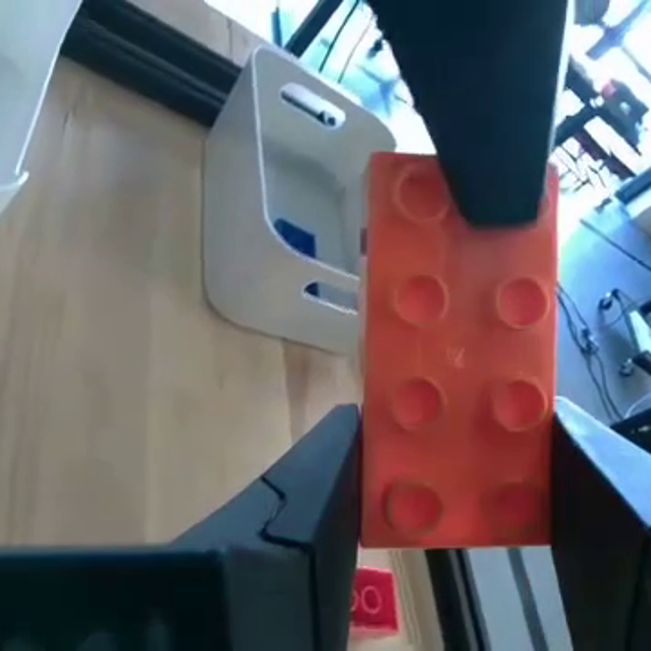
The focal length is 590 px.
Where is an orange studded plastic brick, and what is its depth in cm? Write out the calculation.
Location: (458, 344)
Edge pixels: (455, 547), (461, 218)
Size in the image = sqrt((461 - 455)^2 + (547 - 218)^2) = 329 px
Actual size ≈ 5.2 cm
Distance from the camera = focal length * actual size / size in the image = 590 * 5.2 / 329 = 9.3 cm
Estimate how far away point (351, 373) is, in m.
0.428
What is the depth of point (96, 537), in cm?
25.5
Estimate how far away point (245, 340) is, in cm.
37.3
